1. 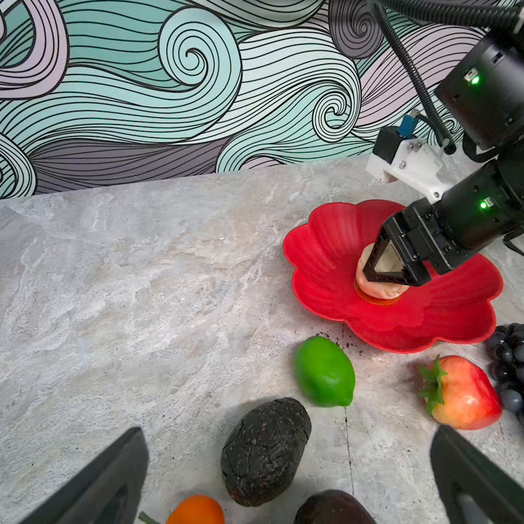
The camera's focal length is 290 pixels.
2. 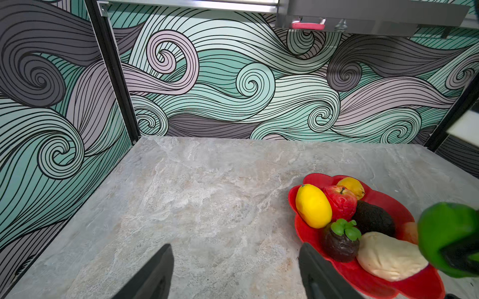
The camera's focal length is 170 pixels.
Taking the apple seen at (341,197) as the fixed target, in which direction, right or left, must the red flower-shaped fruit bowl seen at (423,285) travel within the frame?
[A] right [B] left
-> B
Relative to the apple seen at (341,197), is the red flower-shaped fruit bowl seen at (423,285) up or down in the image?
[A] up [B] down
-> B
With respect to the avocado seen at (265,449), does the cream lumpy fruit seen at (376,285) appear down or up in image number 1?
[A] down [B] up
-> B
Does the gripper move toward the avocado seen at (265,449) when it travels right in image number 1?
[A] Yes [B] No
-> B
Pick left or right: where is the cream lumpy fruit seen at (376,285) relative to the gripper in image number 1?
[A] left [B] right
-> B
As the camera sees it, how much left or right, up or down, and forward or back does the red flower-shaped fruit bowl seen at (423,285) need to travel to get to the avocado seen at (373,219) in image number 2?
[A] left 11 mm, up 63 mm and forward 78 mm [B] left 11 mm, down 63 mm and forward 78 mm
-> A
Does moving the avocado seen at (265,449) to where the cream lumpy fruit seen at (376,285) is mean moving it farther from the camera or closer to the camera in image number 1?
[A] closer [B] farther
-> B
